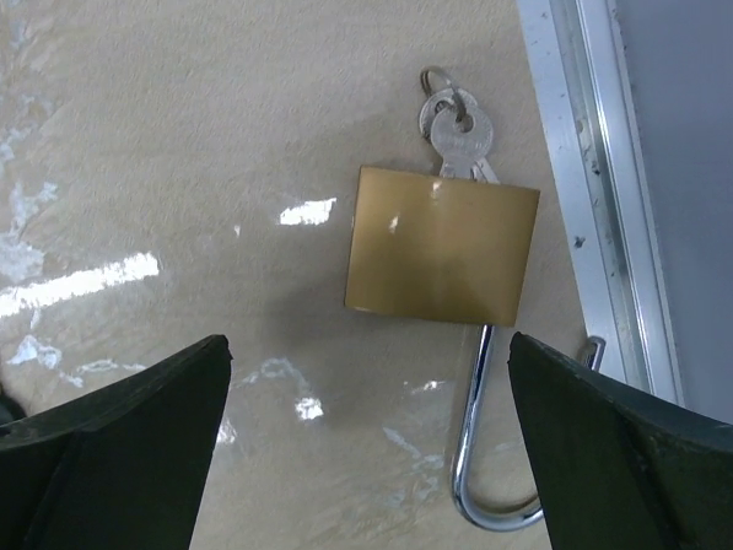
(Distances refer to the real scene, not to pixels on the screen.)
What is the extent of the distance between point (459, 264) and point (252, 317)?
0.242ft

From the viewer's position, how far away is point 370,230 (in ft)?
0.49

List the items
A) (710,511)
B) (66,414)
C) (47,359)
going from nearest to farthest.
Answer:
(710,511) → (66,414) → (47,359)

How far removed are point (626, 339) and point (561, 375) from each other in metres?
0.10

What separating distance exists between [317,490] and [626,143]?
173mm

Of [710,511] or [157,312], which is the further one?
[157,312]

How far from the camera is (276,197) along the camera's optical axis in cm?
16.3

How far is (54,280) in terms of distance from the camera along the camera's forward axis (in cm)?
16.6

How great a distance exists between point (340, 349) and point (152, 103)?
10.2cm

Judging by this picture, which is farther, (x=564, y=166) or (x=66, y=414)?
(x=564, y=166)

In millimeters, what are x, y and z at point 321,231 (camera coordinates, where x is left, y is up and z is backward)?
(15, 15, -165)

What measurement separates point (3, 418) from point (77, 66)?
0.12 metres

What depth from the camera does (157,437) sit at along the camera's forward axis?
0.10m

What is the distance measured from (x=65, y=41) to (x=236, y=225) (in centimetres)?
7.6

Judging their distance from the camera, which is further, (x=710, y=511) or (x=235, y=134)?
(x=235, y=134)

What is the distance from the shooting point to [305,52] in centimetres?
15.5

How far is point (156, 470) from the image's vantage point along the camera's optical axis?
0.10 m

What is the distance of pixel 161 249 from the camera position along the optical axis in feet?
0.54

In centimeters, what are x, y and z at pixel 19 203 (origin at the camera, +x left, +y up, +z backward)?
(11.6, 2.4, -16.1)

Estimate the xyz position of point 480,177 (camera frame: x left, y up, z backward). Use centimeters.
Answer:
(-3.8, 3.3, -16.3)

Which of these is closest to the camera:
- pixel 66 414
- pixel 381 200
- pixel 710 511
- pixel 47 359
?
pixel 710 511

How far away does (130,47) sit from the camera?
0.503ft

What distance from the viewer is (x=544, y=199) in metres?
0.16
